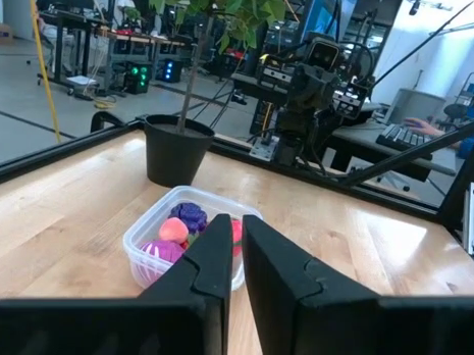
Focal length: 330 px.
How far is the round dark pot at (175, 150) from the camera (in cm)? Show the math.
Physical size: about 9.8 cm
Opposite edges: (146, 151), (205, 151)
Apparent size = 205 - 146 = 59 px
Distance = focal length * physical size / apparent size = 330 * 9.8 / 59 = 54.8 cm
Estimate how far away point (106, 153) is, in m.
0.627
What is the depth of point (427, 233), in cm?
65.1
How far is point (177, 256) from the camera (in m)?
0.315
